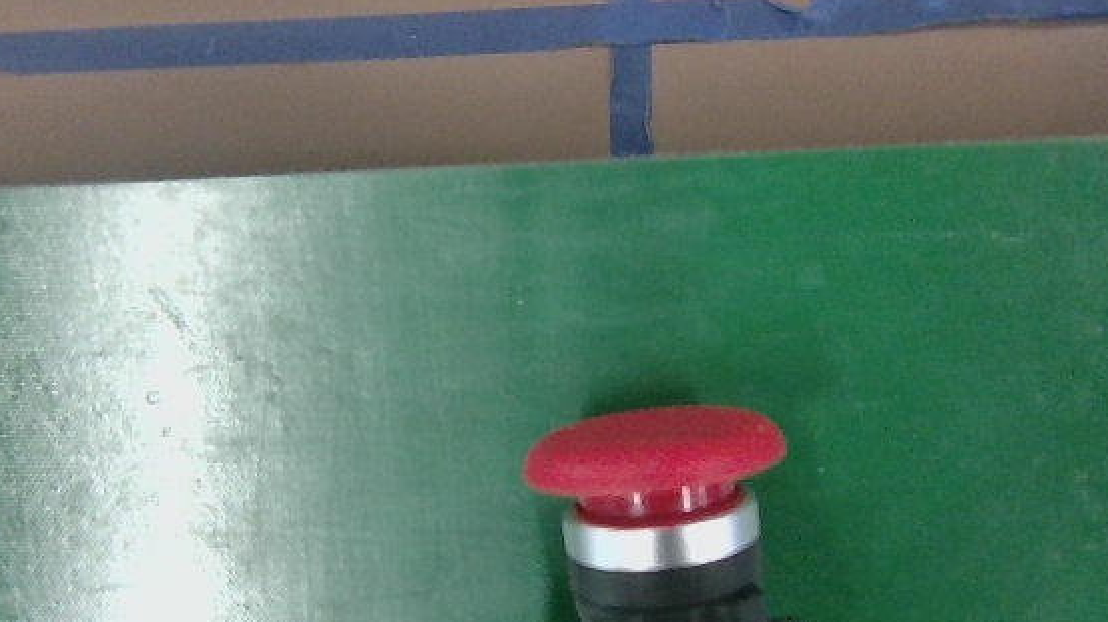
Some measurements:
What's the biggest dimension of the red button at (655, 458)?
Answer: 4.1 cm.
